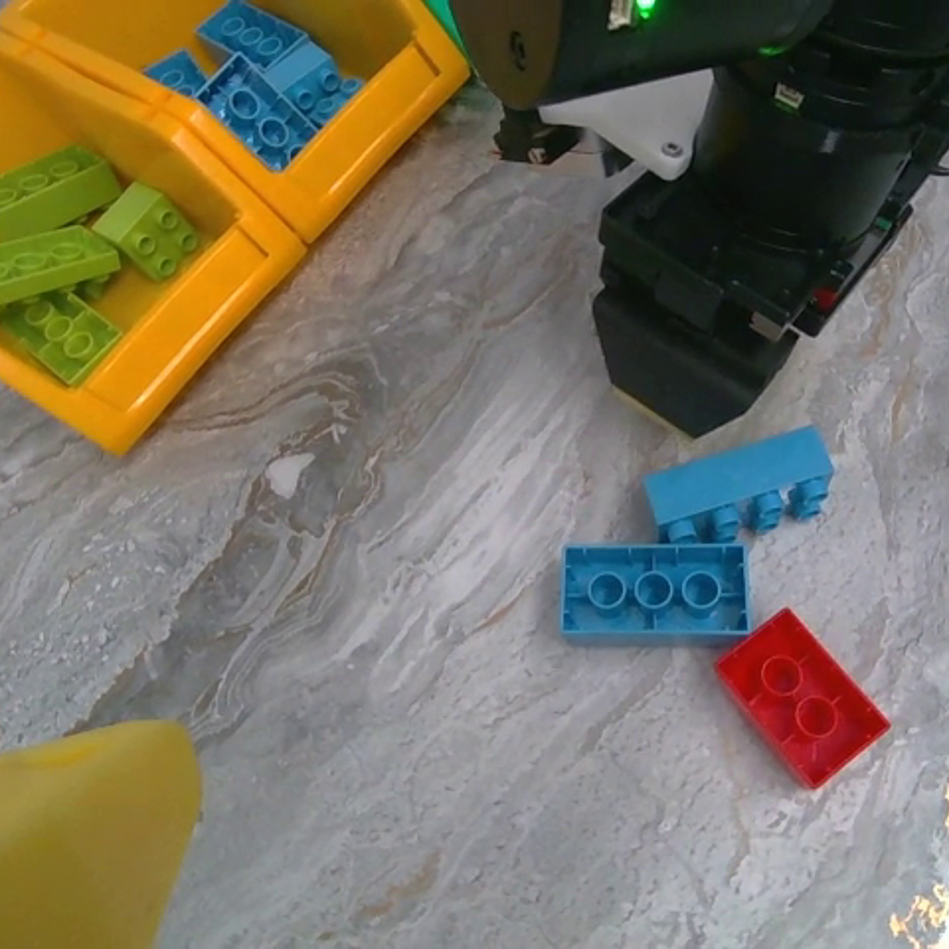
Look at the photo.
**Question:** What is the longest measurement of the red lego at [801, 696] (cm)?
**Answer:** 4.7 cm

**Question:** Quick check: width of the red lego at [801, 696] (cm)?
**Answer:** 3.3 cm

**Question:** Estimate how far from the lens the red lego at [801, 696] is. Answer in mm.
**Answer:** 247 mm

